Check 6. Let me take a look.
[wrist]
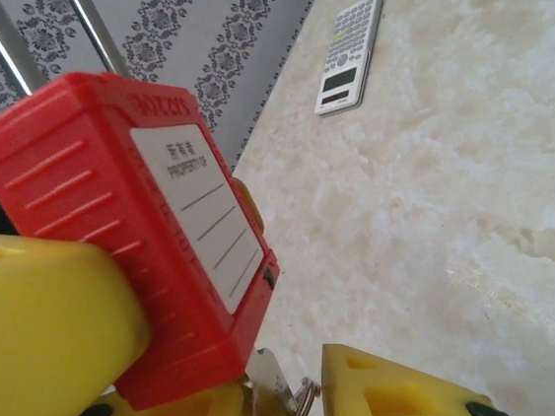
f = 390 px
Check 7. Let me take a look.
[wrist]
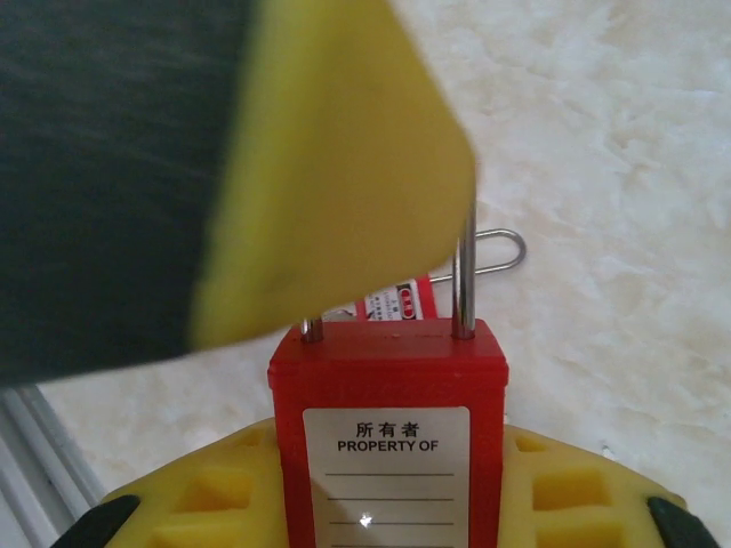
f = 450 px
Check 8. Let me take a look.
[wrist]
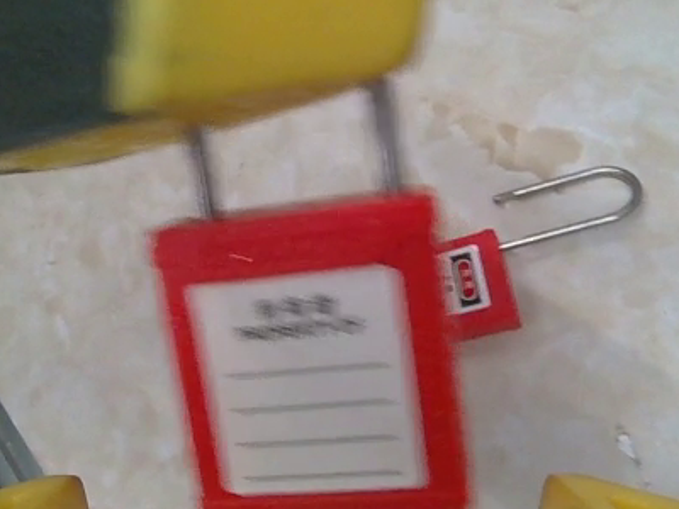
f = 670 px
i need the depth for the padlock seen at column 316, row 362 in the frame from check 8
Depth: 3.3 inches.

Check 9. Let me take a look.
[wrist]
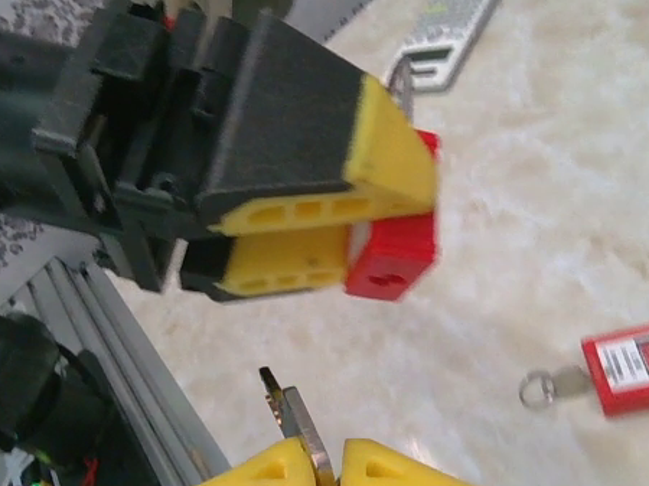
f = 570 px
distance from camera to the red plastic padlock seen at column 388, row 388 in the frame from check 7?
2.7 inches, roughly.

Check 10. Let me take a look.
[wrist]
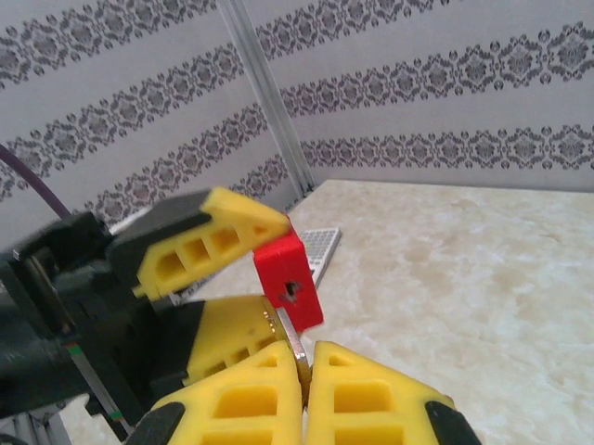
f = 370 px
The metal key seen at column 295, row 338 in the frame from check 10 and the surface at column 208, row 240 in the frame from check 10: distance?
Roughly 2.6 inches.

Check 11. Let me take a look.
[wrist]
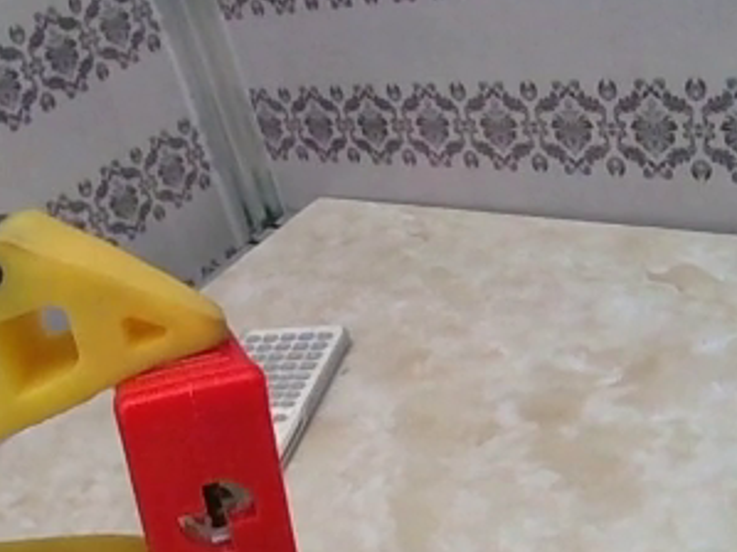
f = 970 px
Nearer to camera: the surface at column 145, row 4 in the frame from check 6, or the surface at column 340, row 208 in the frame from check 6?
The surface at column 340, row 208 in the frame from check 6 is closer.

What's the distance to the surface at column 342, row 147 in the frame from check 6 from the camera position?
Around 19.7 inches.

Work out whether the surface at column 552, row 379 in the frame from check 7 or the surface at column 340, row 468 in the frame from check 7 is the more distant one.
The surface at column 552, row 379 in the frame from check 7 is farther.

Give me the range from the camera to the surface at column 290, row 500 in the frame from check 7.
It's roughly 2.9 inches from the lens.

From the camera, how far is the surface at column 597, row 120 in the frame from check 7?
Close to 11.1 inches.

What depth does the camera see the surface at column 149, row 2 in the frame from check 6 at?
About 25.2 inches.

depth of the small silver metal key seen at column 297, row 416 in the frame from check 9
About 3.7 inches.

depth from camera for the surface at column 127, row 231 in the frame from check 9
Maybe 6.1 inches.

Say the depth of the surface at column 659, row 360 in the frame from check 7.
Close to 9.2 inches.

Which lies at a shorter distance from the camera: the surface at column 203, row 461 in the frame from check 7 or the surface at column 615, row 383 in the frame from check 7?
Looks like the surface at column 203, row 461 in the frame from check 7.

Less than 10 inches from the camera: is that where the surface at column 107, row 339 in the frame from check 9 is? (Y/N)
N

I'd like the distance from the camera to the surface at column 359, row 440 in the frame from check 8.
The camera is 3.3 inches from the surface at column 359, row 440 in the frame from check 8.

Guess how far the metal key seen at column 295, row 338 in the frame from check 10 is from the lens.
Approximately 3.5 inches.

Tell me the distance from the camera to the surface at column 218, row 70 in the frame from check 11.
Close to 34.2 inches.

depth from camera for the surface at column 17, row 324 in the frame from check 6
The depth is 1.7 inches.

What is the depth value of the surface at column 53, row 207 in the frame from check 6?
That's 2.0 inches.

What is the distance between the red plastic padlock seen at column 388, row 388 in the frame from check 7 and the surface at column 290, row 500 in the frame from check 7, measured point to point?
It's about 1.0 inches.

